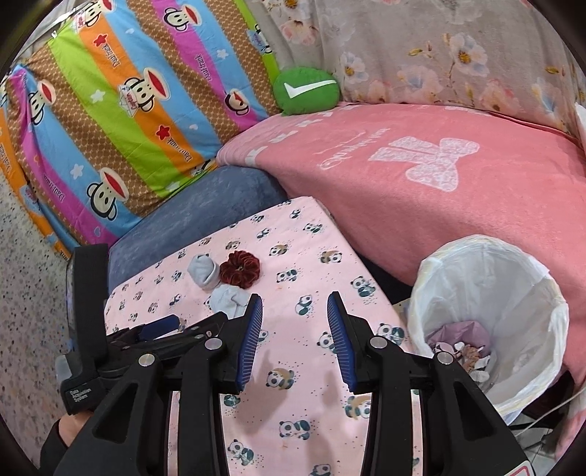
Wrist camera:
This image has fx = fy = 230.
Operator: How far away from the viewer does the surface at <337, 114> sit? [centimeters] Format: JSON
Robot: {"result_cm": 84.4}
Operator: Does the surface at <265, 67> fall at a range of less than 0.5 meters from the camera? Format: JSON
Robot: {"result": false}
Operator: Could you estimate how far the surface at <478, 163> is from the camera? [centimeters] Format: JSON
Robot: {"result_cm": 33.4}
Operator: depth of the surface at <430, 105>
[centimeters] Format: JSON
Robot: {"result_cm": 68.0}
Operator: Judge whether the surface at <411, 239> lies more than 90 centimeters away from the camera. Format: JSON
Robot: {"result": false}
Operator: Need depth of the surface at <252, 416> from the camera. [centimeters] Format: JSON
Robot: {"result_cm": 20.7}
